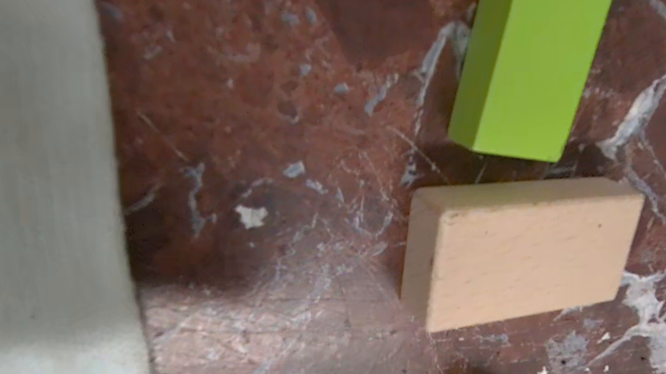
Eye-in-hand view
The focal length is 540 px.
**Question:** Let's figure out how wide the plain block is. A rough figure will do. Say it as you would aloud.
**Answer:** three centimetres

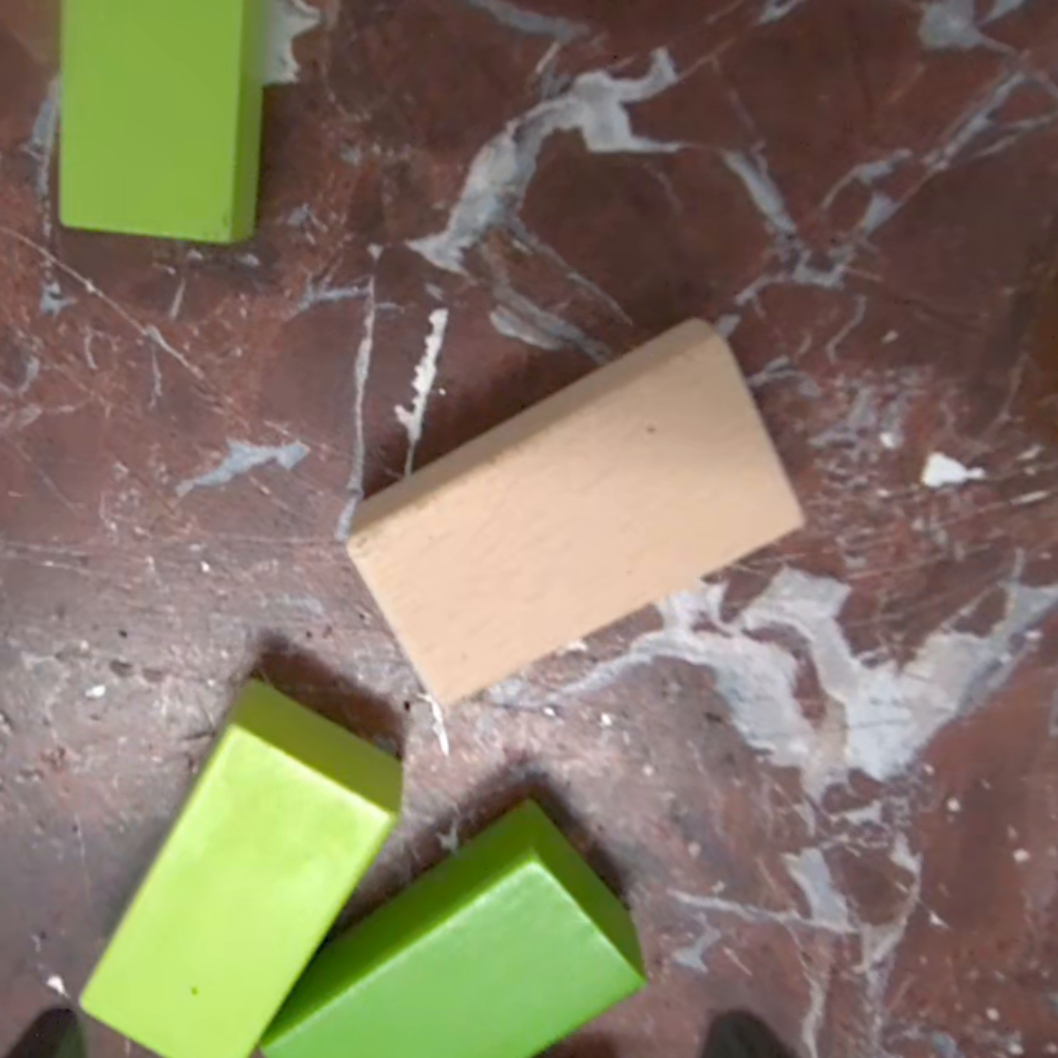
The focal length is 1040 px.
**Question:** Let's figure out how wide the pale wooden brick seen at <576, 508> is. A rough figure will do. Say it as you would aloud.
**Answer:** three centimetres

